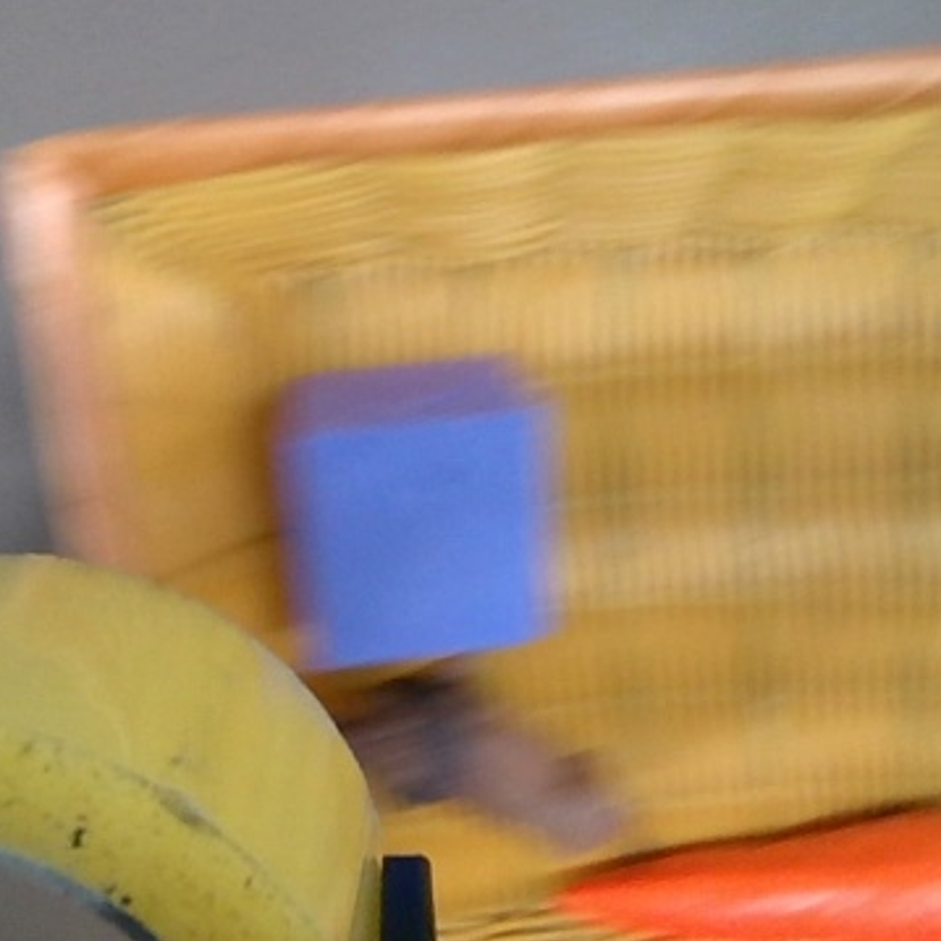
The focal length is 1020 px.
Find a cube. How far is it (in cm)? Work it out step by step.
Location: (412, 467)
Edge pixels: (287, 525), (545, 498)
Size in pixels = √((545 − 287)² + (525 − 498)²) = 259 px
Physical size ≈ 6.2 cm
Depth = focal length × physical size ÷ size in pixels = 1020 × 6.2 ÷ 259 = 24.4 cm
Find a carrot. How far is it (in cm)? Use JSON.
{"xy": [931, 879], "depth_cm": 30.7}
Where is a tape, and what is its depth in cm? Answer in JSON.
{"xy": [51, 716], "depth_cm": 10.6}
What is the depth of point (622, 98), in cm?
21.6
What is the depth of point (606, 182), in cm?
24.4
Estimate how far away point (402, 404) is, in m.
0.25
